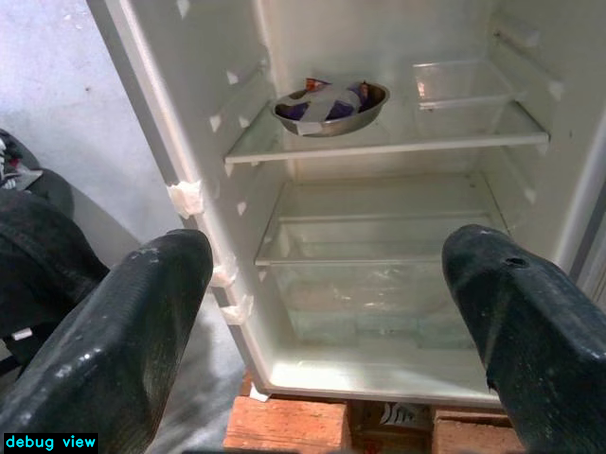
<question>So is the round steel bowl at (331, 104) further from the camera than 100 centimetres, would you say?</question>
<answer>no</answer>
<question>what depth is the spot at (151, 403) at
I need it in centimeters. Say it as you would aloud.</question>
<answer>seven centimetres</answer>
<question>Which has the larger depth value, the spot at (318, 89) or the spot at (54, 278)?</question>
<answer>the spot at (54, 278)</answer>
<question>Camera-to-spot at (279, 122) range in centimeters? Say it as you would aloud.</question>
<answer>fifty-nine centimetres</answer>
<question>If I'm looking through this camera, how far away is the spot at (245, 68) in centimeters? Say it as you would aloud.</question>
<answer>fifty-nine centimetres</answer>
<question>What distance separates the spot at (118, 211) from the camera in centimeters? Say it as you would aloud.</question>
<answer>one hundred eleven centimetres</answer>
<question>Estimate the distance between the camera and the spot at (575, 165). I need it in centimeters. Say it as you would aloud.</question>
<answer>thirty-eight centimetres</answer>
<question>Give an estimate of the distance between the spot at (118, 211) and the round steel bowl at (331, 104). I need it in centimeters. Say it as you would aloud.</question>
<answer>eighty-four centimetres</answer>
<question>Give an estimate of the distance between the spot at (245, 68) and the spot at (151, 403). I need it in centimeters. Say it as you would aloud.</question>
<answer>fifty-nine centimetres</answer>
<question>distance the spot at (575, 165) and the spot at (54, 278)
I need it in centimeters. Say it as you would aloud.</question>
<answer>eighty-three centimetres</answer>
